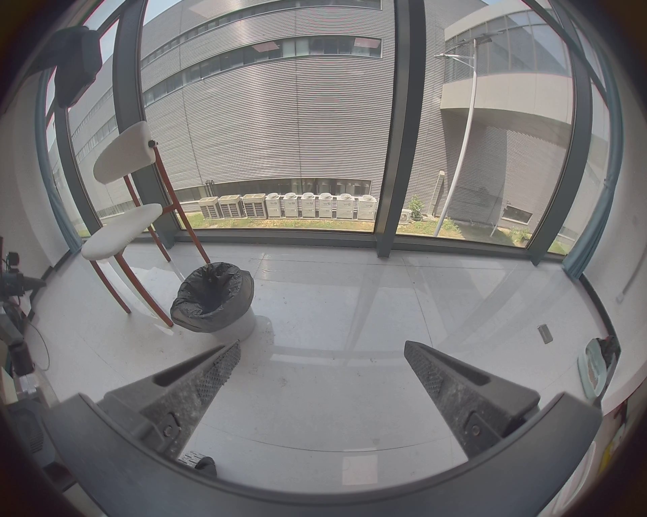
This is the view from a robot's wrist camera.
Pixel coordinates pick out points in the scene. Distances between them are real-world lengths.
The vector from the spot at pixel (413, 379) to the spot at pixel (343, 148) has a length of 1.012 m.
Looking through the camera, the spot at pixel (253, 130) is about 0.711 m away.
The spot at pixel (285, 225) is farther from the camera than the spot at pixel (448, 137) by 0.412 m.
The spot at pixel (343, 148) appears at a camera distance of 0.767 m.
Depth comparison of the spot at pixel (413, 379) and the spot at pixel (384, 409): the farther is the spot at pixel (413, 379).
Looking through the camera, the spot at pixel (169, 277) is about 0.822 m away.
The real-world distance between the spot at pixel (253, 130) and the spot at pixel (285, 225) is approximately 0.566 m.
